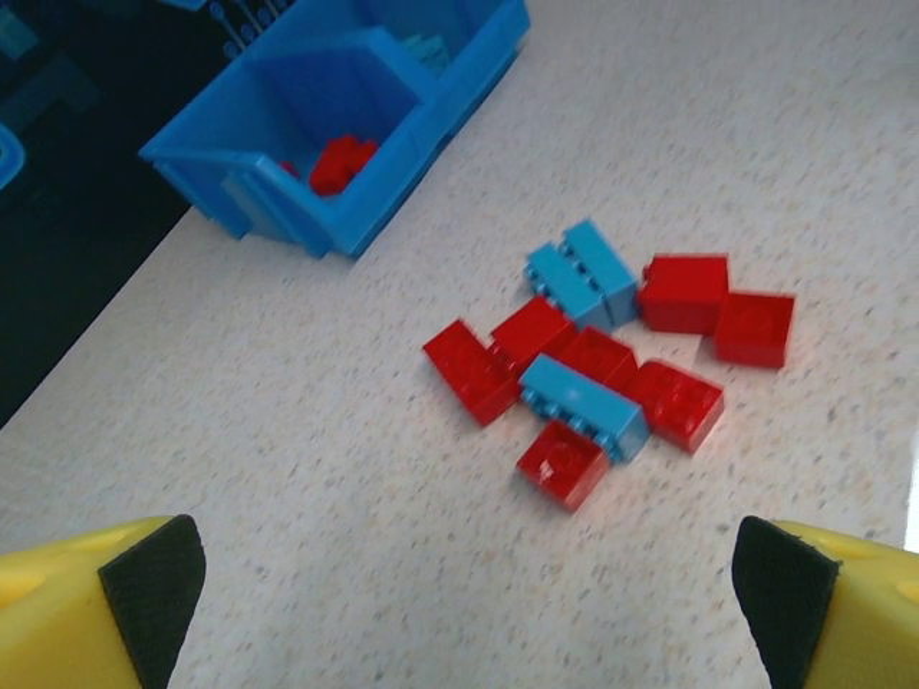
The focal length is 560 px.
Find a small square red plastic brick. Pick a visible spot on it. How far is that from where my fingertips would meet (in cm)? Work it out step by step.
Where the fingertips would meet: at (467, 548), depth ≈ 9.3 cm
Small square red plastic brick: at (563, 462), depth ≈ 27.0 cm
Forward = object depth - fingertip depth = 27.0 - 9.3 = 17.7 cm
Right of the fingertips ≈ 4.9 cm
Down from the fingertips ≈ 2.3 cm
Distance = √(forward² + right² + down²) = √(17.7² + 4.9² + 2.3²) = 18.5 cm
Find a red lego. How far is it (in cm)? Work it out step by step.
Pixel: (684, 405)
Edge pixels: (631, 380), (713, 425)
Span in pixels = √((713 - 631)² + (425 - 380)²) = 94 px
Actual span ≈ 4.3 cm
Distance = focal length × actual span / span in pixels = 560 × 4.3 / 94 = 25.6 cm
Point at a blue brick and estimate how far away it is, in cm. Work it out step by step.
Pixel: (598, 412)
Edge pixels: (527, 370), (642, 444)
Span in pixels = √((642 - 527)² + (444 - 370)²) = 137 px
Actual span ≈ 6.8 cm
Distance = focal length × actual span / span in pixels = 560 × 6.8 / 137 = 27.8 cm
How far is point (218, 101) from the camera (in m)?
0.55
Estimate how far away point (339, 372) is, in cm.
40.2
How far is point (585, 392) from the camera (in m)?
0.28
